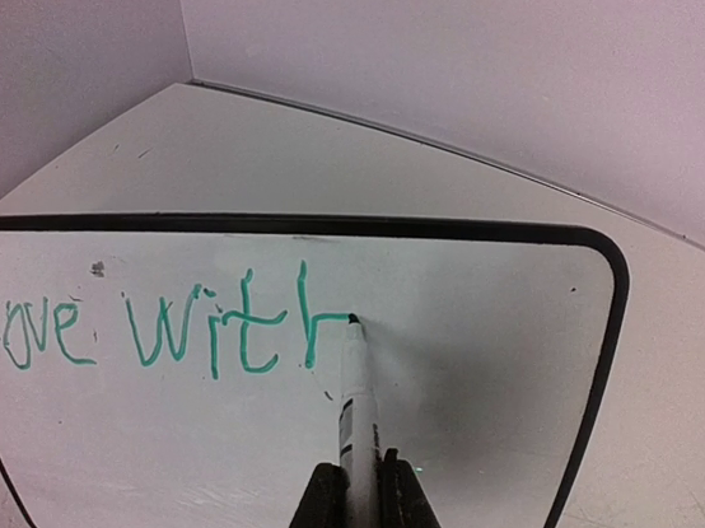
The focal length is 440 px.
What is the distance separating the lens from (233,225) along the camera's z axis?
0.128m

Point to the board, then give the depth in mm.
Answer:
(508,336), 130 mm

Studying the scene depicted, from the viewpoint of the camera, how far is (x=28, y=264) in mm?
139

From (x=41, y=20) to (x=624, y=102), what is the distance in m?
0.773

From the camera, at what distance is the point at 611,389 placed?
0.295 metres

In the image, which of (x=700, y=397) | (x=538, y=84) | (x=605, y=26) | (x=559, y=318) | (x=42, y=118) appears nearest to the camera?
(x=559, y=318)

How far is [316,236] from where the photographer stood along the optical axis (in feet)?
0.416

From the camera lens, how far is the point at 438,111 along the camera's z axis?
54.4cm

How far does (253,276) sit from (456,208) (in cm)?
34.6

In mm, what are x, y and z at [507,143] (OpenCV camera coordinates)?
(195, -153, 517)

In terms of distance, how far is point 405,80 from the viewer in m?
0.541

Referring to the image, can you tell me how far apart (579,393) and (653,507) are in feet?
0.679

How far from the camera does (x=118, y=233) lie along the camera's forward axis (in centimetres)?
13.2

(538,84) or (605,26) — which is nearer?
(605,26)

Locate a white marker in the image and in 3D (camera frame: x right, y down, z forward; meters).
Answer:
[360,400], at (0.002, 0.033, 0.103)

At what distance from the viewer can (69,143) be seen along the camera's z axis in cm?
60.2

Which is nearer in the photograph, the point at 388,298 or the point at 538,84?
the point at 388,298

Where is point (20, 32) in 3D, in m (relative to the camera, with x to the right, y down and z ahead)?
(-0.472, -0.327, 0.439)

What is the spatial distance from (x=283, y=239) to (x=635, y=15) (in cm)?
43.8
